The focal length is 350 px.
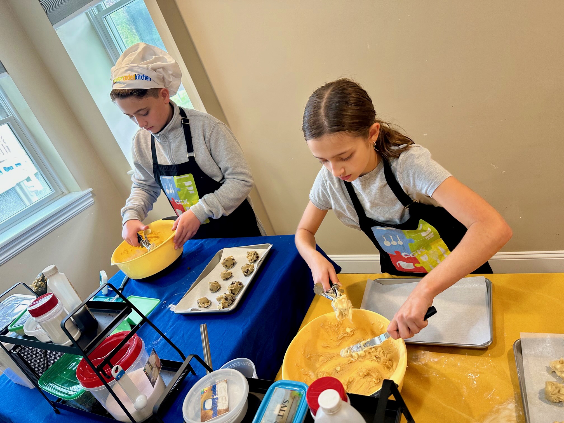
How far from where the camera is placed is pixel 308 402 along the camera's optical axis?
0.56 m

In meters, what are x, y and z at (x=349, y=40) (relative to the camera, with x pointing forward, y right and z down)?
(1.98, 0.38, -0.96)

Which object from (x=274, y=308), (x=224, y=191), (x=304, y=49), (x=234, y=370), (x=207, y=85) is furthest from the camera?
(x=207, y=85)

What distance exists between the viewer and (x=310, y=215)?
1497mm

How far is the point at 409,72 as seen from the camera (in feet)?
6.35

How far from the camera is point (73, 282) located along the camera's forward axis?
284 centimetres

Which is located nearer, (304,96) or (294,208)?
(304,96)

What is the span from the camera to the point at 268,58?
7.31 ft

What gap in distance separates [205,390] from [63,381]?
585 millimetres

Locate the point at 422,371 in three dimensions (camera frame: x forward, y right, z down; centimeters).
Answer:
(94, 37, 43)

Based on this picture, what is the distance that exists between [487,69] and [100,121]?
285cm

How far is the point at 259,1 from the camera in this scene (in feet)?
6.82

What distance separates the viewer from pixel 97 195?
10.2ft

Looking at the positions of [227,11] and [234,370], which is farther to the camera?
[227,11]

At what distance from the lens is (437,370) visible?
926 mm

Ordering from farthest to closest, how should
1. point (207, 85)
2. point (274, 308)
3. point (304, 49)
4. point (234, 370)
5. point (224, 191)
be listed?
1. point (207, 85)
2. point (304, 49)
3. point (224, 191)
4. point (274, 308)
5. point (234, 370)

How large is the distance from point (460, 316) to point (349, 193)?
0.55m

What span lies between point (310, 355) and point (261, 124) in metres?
1.77

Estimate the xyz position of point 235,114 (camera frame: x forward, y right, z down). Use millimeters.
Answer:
(2531, -330, -697)

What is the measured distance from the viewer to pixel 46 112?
2.82 meters

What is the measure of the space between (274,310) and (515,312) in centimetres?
74

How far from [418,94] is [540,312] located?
136 centimetres

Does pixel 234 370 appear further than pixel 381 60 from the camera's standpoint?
No
